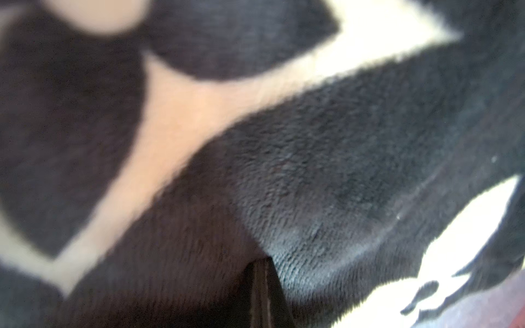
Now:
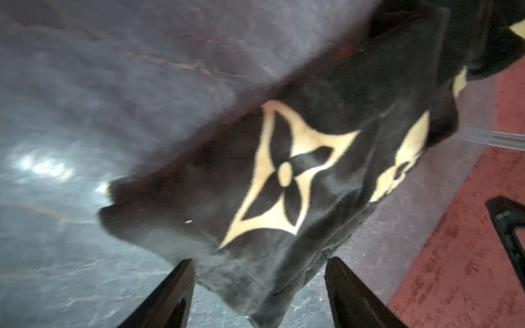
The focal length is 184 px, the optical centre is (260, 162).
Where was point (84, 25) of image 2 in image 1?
out of view
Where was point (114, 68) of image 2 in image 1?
out of view
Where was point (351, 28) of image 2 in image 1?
out of view
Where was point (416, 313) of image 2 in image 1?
out of view
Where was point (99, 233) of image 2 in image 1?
out of view
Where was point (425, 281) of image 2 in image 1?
out of view
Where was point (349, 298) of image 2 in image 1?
on the gripper
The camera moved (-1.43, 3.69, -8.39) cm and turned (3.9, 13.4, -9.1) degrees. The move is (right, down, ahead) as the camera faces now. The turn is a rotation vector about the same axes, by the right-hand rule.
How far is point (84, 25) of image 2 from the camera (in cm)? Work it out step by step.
In image 1: out of view, so can't triangulate
Depth ≈ 9.9 cm
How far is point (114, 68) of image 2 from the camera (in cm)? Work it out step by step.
In image 1: out of view, so can't triangulate
Depth ≈ 11.0 cm
